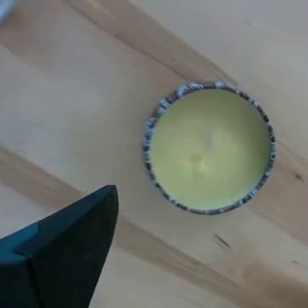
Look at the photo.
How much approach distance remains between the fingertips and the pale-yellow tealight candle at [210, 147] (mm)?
29 millimetres
